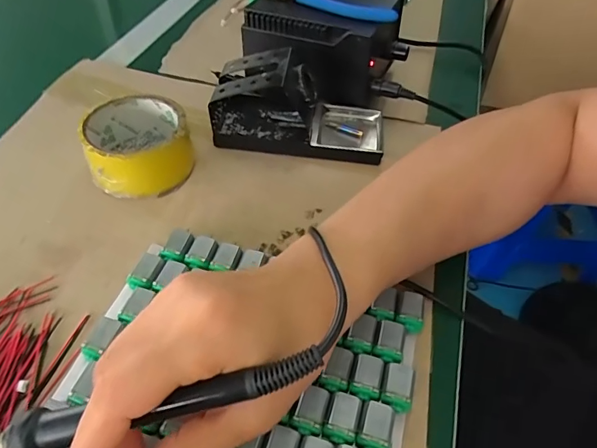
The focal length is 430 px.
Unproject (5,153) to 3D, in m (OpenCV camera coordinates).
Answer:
(-0.274, -0.066, 0.408)

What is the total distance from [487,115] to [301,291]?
0.223 metres

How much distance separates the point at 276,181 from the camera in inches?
15.51

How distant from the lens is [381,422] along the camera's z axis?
9.79 inches

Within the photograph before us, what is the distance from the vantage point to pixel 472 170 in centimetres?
29.3

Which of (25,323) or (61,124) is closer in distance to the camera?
(25,323)

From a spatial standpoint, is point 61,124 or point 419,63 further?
point 419,63

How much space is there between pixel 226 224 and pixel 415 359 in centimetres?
17.8

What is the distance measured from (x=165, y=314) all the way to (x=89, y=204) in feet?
0.707

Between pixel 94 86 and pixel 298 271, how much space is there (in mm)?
355

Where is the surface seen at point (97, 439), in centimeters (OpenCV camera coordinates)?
(-7.9, 8.4, 17.0)

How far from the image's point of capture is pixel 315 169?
0.404 m

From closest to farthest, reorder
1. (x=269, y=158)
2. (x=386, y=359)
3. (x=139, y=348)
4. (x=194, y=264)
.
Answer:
(x=139, y=348)
(x=386, y=359)
(x=194, y=264)
(x=269, y=158)

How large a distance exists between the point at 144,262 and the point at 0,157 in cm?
21.1

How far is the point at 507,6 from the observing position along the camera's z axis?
0.671 metres

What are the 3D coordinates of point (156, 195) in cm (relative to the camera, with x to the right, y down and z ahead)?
(-12.1, -2.5, 37.3)

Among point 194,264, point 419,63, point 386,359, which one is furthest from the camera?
point 419,63

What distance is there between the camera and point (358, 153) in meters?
0.403

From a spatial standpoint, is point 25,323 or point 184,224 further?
point 184,224

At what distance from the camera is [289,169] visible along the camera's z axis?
0.403 metres

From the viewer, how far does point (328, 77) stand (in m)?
0.454

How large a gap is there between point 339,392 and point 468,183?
0.158 m

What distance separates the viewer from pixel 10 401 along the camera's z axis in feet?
0.838
